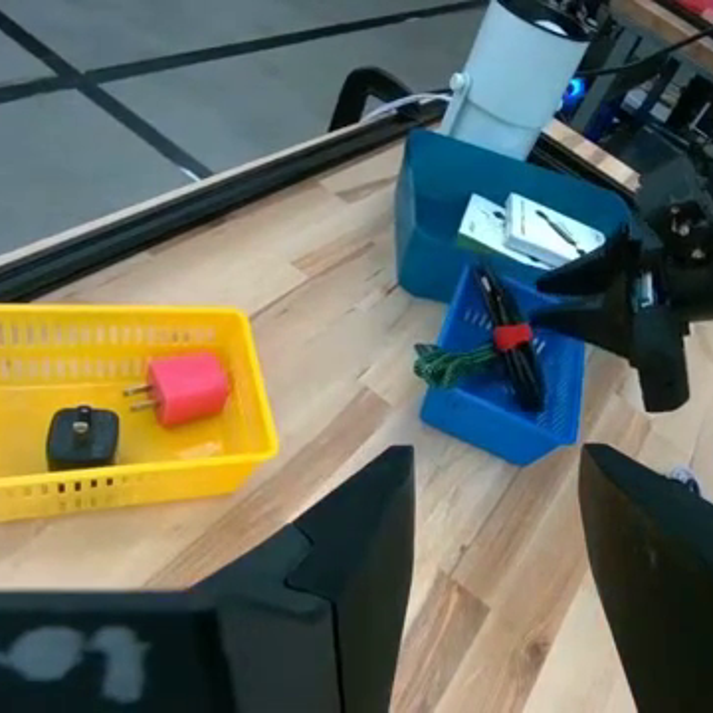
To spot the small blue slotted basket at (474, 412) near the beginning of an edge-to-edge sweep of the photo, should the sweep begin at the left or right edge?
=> Right.
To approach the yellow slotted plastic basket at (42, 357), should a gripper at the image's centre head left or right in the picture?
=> Left.
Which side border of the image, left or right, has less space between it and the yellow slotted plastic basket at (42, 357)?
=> Left.
